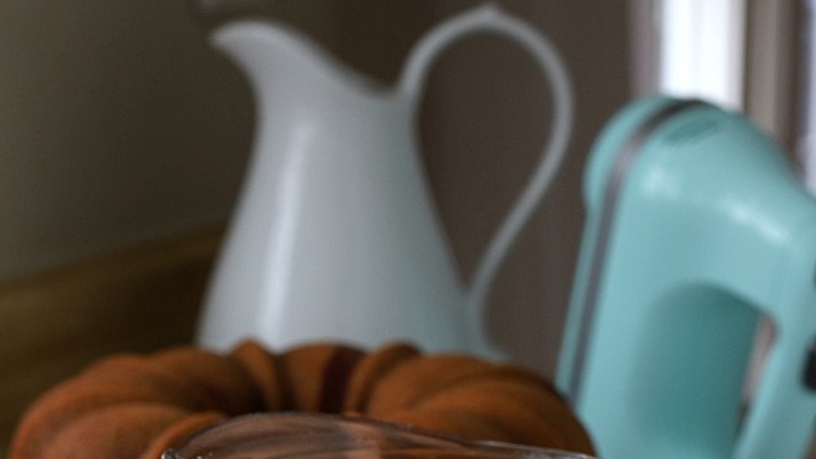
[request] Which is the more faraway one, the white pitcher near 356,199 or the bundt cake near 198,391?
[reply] The white pitcher is further.
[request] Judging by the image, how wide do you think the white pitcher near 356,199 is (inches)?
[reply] That'd be about 7.7 inches.
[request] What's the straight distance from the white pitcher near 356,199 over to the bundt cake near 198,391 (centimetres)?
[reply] 24.9 centimetres
